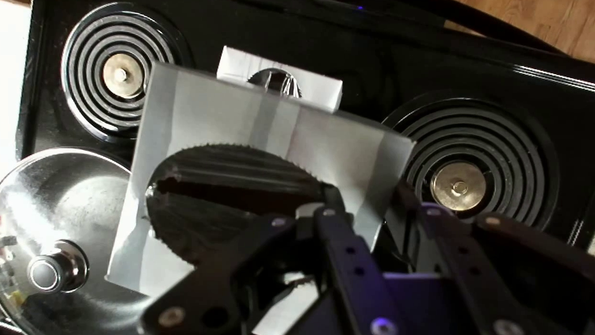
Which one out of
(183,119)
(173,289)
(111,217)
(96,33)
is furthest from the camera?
(111,217)

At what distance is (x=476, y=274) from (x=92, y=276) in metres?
0.54

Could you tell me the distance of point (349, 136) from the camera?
0.16 metres

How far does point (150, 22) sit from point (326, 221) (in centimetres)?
42.4

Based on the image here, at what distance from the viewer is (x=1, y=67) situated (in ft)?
1.64

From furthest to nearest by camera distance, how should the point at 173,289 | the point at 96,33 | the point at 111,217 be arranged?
the point at 111,217 → the point at 96,33 → the point at 173,289

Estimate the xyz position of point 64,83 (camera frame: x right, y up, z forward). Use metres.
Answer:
(-0.304, 0.109, 0.460)

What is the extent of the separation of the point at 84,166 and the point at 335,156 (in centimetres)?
39.1

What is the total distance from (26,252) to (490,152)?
59.3 centimetres

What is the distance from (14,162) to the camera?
19.15 inches

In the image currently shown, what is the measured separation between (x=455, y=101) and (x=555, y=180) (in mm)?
151

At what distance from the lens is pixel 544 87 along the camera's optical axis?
401 millimetres

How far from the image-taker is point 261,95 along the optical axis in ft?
0.53

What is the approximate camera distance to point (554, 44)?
1.21m

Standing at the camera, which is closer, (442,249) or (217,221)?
(442,249)

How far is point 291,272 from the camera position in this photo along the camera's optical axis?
12.1cm

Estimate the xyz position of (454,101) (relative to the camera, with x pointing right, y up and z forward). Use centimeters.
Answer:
(18.7, 7.9, 41.5)

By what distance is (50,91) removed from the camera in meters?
0.47

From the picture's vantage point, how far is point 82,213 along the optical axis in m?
0.48

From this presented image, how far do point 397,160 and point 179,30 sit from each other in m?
0.38

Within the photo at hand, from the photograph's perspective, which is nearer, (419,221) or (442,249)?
(442,249)

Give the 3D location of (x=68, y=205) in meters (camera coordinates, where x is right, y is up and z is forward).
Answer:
(-0.307, -0.051, 0.473)

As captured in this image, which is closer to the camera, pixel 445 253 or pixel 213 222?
pixel 445 253
